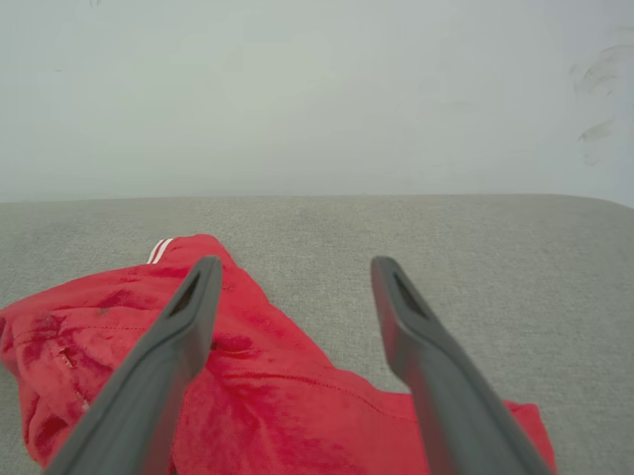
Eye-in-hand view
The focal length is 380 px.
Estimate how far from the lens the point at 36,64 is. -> The point at 36,64 sits about 594 mm away.
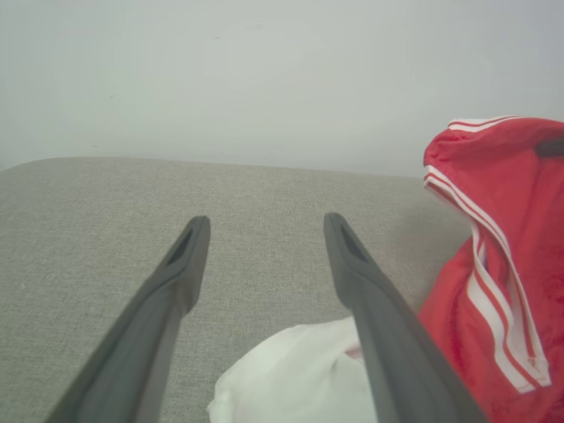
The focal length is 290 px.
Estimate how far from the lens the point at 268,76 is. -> The point at 268,76 sits about 530 mm away.
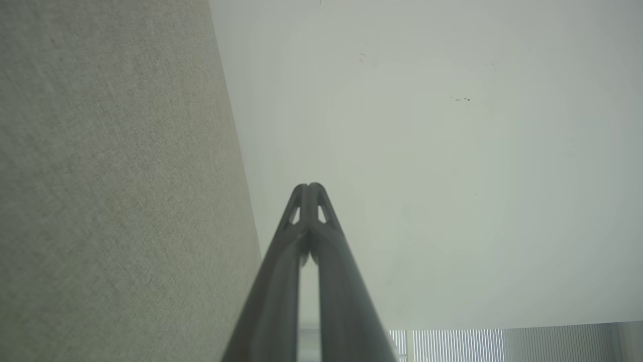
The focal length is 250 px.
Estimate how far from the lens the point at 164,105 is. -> The point at 164,105 sits about 214 mm away.
